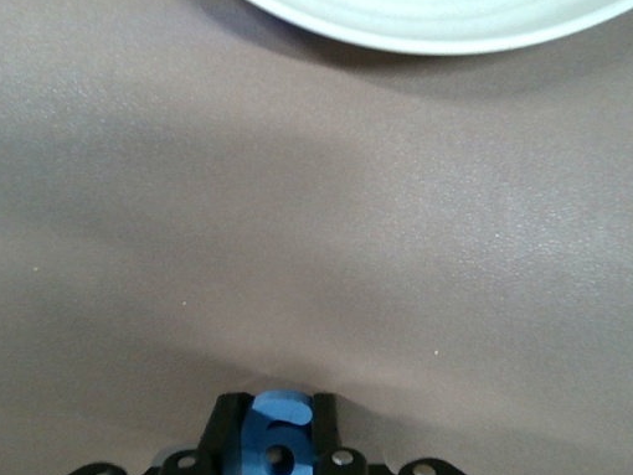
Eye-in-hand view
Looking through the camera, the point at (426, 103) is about 0.148m away.
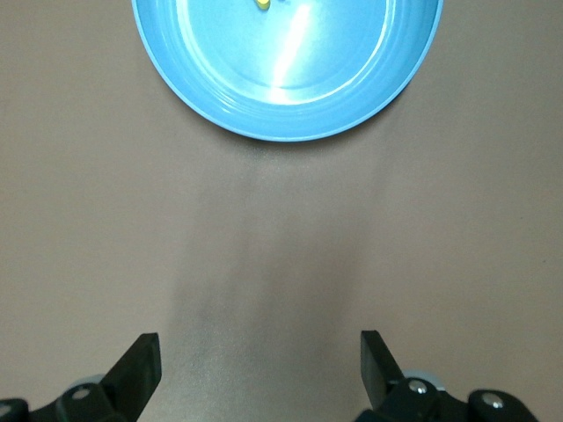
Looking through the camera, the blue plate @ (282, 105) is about 0.238m away.
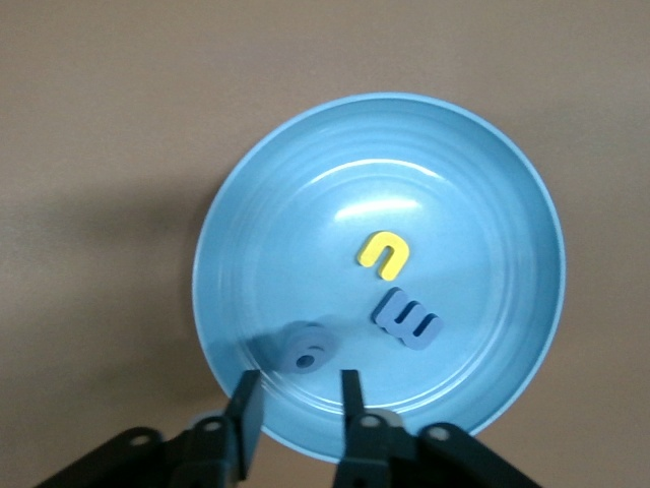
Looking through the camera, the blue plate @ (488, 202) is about 0.221m away.
